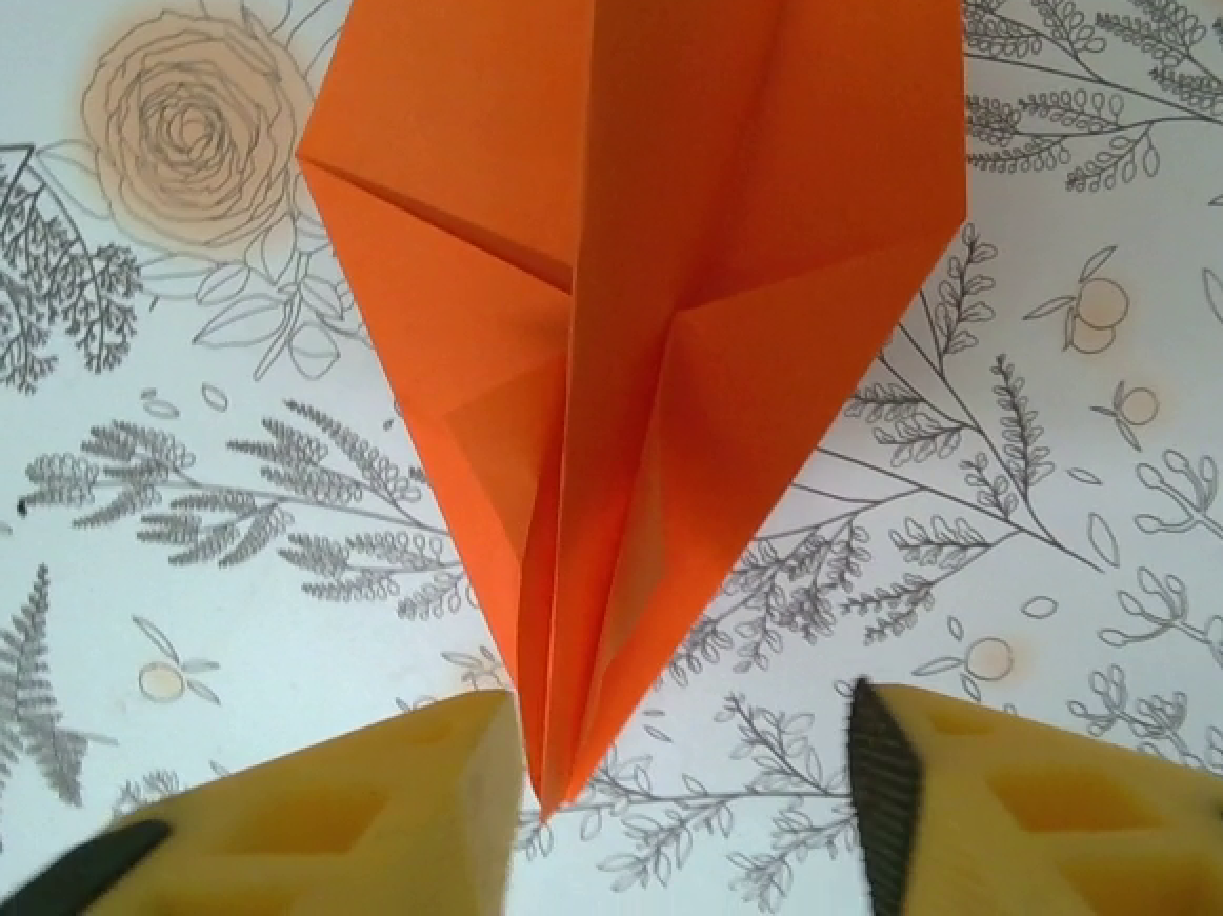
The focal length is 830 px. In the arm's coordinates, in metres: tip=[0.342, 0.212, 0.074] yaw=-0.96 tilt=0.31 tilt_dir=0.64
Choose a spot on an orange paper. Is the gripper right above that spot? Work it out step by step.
Orange paper: at (634, 152)
Spot straight below the gripper: (689, 657)
Offset right in the image ≈ -0.005 m
Offset up in the image ≈ 0.063 m
Image right, in the arm's axes = (cos(yaw), sin(yaw)) = (cos(-0.96), sin(-0.96)) = (0.574, -0.819)
Image up, in the arm's axes = (-sin(yaw), cos(yaw)) = (0.819, 0.574)
Move = offset right × image right + offset up × image up = -0.005 × (0.574, -0.819) + 0.063 × (0.819, 0.574) = (0.049, 0.040) m
Target = tip + move = (0.342, 0.212) + (0.049, 0.040) = (0.391, 0.252) m
Distance to move = √(0.049² + 0.040²) = 0.063 m
Lined up (within 0.02 m)? 0.063 ≥ 0.02, so no
